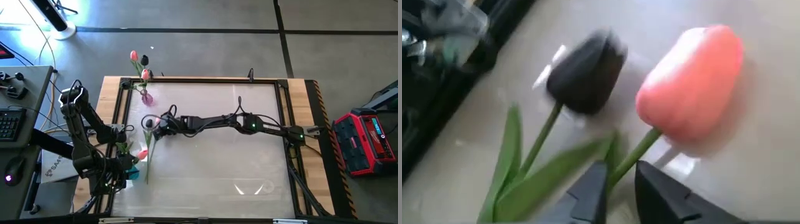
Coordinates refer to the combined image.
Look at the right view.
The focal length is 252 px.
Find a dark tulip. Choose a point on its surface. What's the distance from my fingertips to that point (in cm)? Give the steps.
Where the fingertips would meet: at (625, 170), depth ≈ 10.9 cm
Dark tulip: at (584, 73), depth ≈ 11.7 cm
Ahead = object depth - fingertip depth = 11.7 - 10.9 = 0.8 cm
Right of the fingertips ≈ -1.8 cm
Down from the fingertips ≈ -4.3 cm
Total distance = √(ahead² + right² + down²) = √(0.8² + (-1.8)² + (-4.3)²) = 4.7 cm
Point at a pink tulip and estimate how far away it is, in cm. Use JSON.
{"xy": [689, 80], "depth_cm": 9.6}
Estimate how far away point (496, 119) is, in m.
0.175
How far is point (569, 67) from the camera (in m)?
0.121
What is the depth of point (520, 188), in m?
0.136
